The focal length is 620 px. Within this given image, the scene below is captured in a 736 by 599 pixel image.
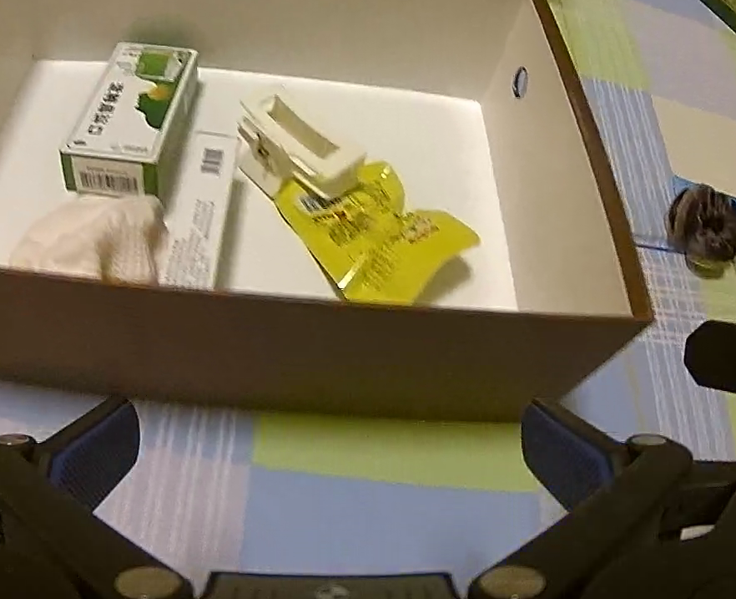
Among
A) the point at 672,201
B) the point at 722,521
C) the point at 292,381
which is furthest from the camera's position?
the point at 672,201

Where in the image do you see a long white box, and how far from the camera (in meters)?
(205,209), 0.307 meters

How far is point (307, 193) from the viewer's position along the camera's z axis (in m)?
0.363

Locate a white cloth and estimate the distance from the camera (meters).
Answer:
[97, 242], 0.265 meters

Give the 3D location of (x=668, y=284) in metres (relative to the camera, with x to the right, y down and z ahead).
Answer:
(0.210, -0.007, 0.399)

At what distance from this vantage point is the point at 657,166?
1.499 feet

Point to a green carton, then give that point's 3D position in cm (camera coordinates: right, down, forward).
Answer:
[134,121], at (-13.1, -9.9, 32.2)

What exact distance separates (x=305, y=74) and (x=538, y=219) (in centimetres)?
19.6

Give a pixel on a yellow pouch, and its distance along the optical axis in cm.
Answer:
(372, 234), 34.0 cm

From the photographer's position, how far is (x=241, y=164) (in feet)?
1.217

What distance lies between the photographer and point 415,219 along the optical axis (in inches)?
13.72

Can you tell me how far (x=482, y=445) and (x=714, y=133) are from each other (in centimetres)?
39.0

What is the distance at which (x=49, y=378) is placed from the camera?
0.273 metres

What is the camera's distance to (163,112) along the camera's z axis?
332 millimetres

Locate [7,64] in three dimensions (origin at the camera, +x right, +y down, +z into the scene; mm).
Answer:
(-239, -153, 342)

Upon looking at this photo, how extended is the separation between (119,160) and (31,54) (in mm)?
164

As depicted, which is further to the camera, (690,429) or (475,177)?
(475,177)

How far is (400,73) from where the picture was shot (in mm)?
418

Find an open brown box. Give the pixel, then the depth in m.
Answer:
(264, 359), 0.244 m

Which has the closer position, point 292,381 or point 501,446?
point 292,381

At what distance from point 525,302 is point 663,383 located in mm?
109

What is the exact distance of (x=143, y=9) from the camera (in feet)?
1.170

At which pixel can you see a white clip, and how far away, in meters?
[301,142], 0.361 meters
